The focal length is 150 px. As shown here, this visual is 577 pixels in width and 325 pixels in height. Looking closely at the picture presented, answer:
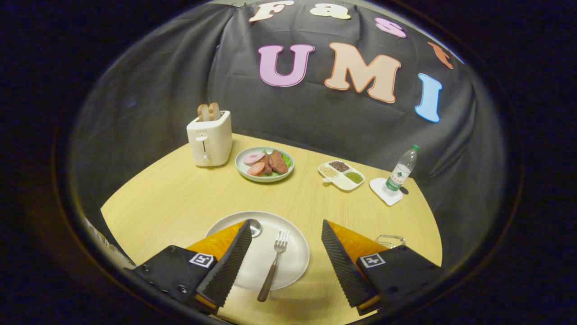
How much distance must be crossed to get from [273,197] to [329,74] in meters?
0.67

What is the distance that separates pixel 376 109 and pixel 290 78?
1.521 feet

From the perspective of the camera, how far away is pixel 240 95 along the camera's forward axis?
736mm

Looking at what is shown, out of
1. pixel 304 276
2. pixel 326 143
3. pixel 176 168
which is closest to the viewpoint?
pixel 304 276

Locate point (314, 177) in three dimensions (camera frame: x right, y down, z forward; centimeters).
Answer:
(8.3, 3.6, 53.5)

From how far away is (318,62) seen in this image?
533mm

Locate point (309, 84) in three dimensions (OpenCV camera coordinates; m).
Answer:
(0.085, -0.478, 0.617)

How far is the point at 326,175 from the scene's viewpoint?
0.53m

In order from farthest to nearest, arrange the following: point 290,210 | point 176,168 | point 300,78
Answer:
point 300,78 → point 176,168 → point 290,210

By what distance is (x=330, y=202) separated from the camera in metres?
0.43

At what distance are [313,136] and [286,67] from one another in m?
0.46

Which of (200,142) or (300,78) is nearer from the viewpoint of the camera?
(200,142)

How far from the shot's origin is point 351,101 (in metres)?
0.61

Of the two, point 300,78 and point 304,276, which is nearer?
point 304,276

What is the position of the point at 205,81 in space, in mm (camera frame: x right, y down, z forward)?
(-552, -643, 662)

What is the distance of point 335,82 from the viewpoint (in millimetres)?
575

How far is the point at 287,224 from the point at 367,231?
0.23 metres

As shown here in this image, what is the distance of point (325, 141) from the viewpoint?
2.543ft

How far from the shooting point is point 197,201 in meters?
0.34

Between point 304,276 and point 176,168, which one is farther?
point 176,168

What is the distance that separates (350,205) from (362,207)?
0.04 m

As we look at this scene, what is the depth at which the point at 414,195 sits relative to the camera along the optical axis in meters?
0.49

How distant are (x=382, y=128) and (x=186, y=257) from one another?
83.0 centimetres
